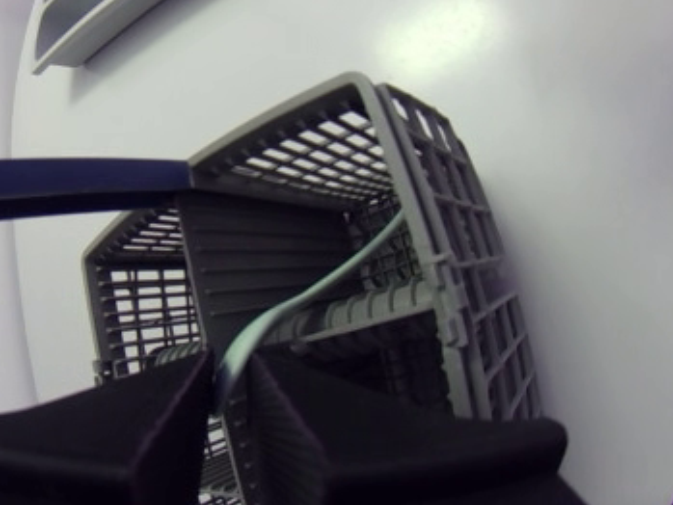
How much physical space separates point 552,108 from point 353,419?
0.184 metres

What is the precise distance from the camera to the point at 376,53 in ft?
0.746

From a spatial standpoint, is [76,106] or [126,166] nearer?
[126,166]

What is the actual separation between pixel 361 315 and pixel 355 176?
68mm

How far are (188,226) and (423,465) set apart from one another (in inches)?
4.65

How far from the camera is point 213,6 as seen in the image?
294 mm

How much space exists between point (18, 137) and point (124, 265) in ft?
1.774

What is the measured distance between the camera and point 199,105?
0.301 m

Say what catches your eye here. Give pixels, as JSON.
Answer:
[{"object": "basket", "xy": [463, 259]}]

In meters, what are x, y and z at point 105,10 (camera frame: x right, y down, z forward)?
(-0.188, -0.214, 0.298)

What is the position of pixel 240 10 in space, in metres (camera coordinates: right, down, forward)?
(-0.062, -0.177, 0.279)

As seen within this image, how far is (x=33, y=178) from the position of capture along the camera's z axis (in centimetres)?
8.8

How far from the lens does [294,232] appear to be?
18.1 cm

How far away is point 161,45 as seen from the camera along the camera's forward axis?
32.7 centimetres

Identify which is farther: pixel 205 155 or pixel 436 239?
pixel 205 155

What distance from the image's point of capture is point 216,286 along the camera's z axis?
0.141 m

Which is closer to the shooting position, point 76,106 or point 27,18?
point 76,106

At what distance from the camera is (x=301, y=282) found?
176mm
